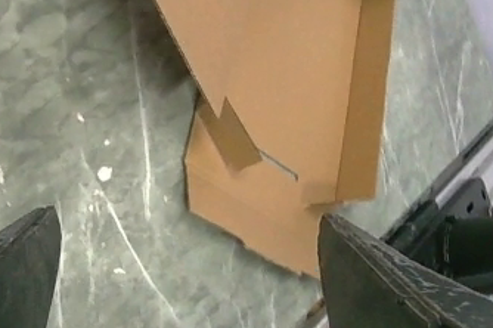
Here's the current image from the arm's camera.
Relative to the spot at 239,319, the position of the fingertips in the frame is higher.
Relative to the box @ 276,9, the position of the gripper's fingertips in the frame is lower.
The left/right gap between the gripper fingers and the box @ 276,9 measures 5.0 cm to the right.
